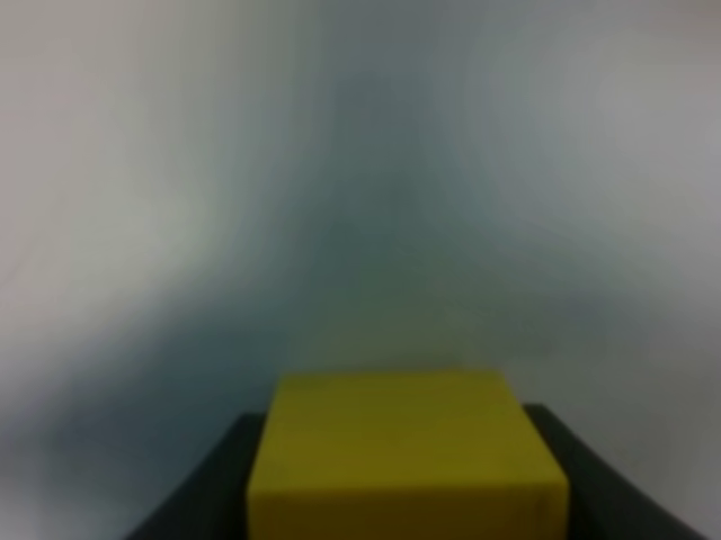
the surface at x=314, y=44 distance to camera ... 11.8 centimetres
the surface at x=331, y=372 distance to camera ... 13.0 centimetres
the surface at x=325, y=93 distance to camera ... 12.0 centimetres
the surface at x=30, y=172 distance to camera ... 11.7 centimetres
